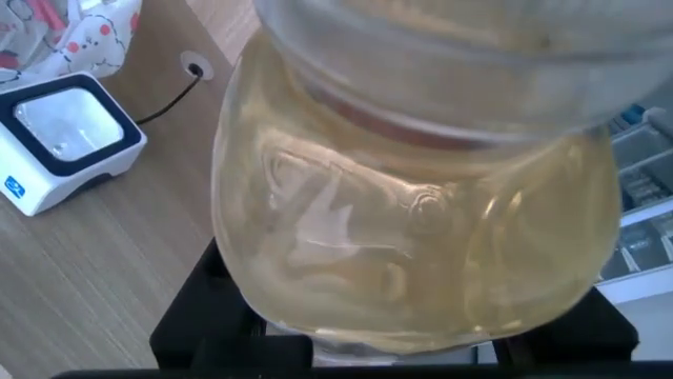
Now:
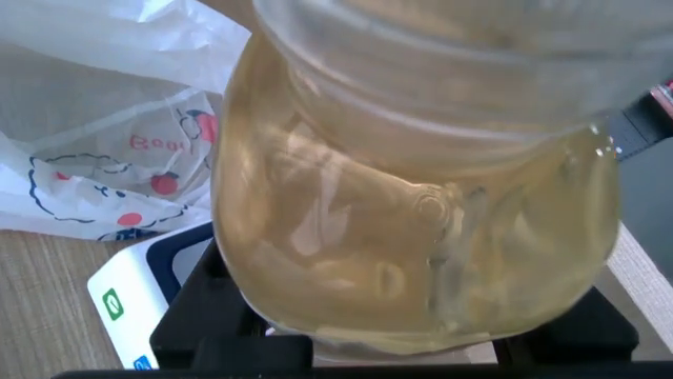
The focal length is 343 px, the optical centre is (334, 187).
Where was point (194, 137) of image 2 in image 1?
[26, 18]
